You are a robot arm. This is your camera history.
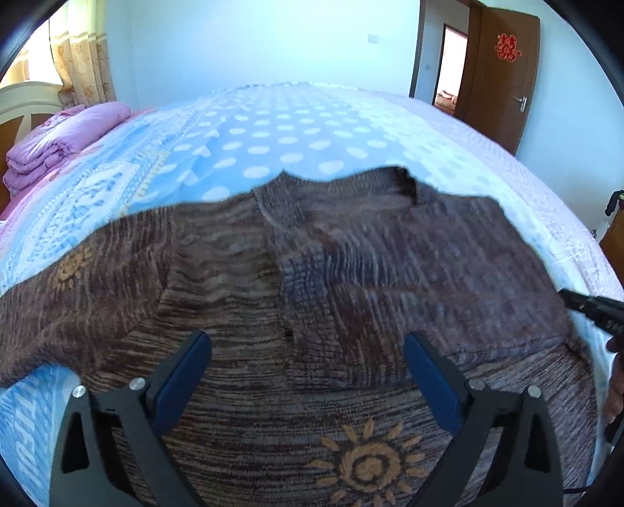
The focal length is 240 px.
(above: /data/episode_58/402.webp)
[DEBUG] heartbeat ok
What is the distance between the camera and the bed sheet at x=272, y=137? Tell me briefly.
Around 31.3 cm.
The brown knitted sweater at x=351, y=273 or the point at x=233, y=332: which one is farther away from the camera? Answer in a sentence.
The more distant is the brown knitted sweater at x=351, y=273.
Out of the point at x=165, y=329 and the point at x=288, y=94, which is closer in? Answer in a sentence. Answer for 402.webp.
The point at x=165, y=329 sits closer.
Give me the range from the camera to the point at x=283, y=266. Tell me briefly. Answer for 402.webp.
Somewhere near 13.5 cm.
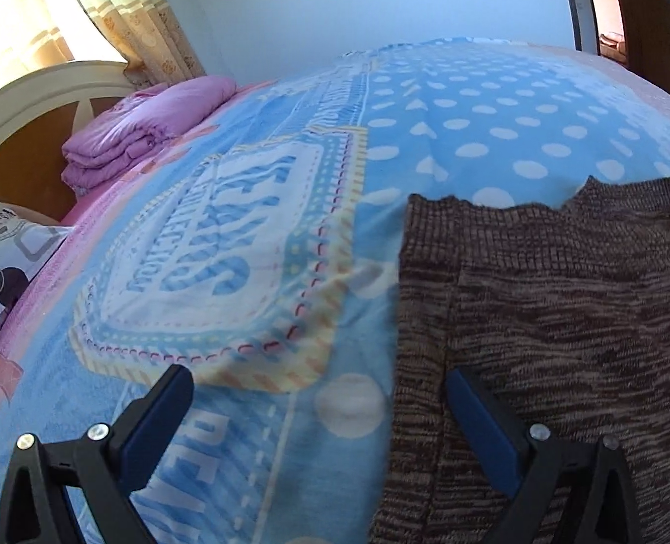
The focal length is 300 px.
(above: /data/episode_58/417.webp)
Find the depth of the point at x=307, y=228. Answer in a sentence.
The point at x=307, y=228 sits about 18.5 cm away.
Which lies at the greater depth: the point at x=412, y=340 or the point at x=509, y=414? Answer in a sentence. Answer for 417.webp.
It's the point at x=412, y=340.
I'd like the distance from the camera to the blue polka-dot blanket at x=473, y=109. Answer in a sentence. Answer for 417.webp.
The blue polka-dot blanket at x=473, y=109 sits about 27.2 cm away.
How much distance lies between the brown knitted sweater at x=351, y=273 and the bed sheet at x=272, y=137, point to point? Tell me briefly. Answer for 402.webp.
About 27.3 cm.
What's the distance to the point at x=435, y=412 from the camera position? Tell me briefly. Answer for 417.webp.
Approximately 8.9 cm.
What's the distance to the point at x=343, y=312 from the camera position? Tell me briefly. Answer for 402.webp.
Roughly 12.0 cm from the viewpoint.
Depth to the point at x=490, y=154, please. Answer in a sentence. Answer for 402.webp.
Its depth is about 39.6 cm.
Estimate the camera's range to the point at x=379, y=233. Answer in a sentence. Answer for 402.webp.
The point at x=379, y=233 sits about 16.0 cm away.
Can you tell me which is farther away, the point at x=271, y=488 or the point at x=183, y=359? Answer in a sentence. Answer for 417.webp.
I think the point at x=183, y=359.
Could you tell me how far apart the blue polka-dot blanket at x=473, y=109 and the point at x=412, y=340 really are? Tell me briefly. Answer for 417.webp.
Close to 29.2 cm.
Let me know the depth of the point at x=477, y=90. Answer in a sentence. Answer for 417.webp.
It's roughly 31.9 cm from the lens.
